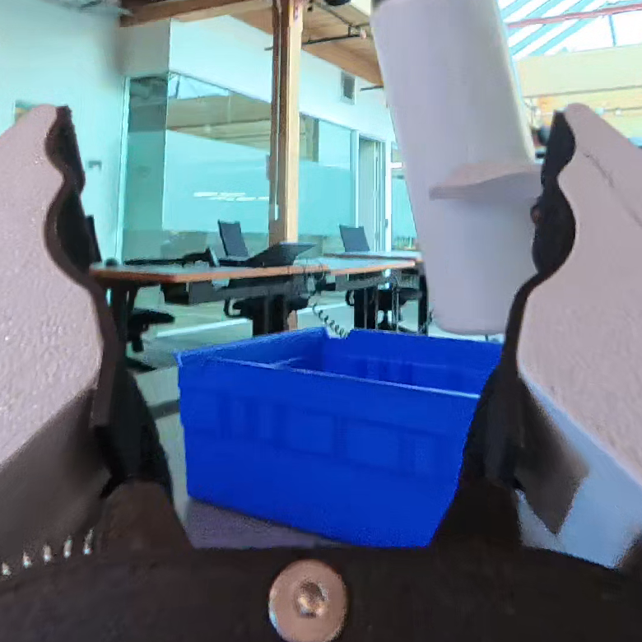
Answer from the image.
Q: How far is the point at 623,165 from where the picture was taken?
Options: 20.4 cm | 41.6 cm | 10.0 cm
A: 10.0 cm
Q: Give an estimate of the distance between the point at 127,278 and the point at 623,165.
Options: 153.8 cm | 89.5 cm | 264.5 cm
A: 264.5 cm
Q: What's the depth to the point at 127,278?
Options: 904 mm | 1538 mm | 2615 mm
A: 2615 mm
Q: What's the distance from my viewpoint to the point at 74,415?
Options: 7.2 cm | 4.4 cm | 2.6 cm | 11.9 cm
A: 7.2 cm
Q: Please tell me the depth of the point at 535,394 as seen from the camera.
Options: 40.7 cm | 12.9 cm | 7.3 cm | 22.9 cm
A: 7.3 cm
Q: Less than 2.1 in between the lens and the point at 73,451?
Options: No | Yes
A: No
